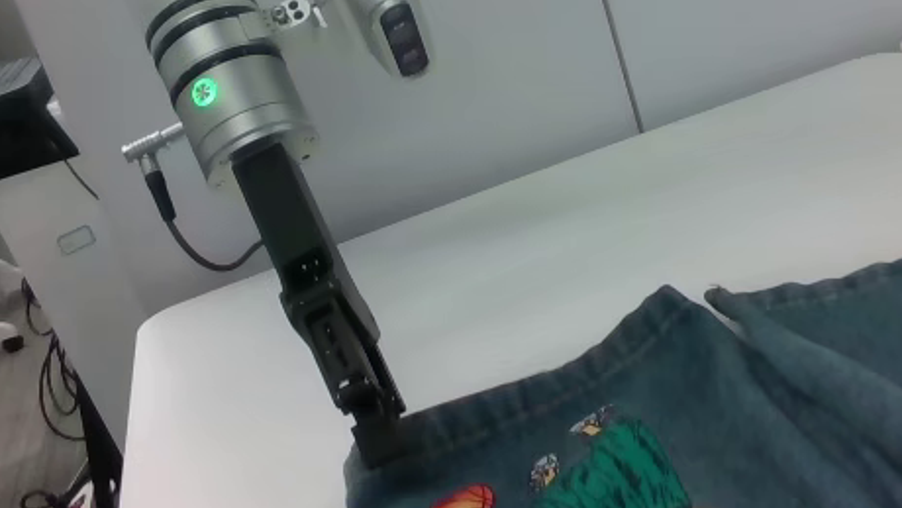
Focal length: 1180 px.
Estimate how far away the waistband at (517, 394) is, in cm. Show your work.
Real span ~ 16.6 cm
Edges: (349, 478), (697, 306)
Apparent span = sqrt((697 - 349)**2 + (478 - 306)**2) = 388 px
Depth = focal length * real span / apparent span = 1180 * 16.6 / 388 = 50.5 cm
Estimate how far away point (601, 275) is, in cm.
65.4
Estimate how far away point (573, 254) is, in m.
0.70
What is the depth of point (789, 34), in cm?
88.5
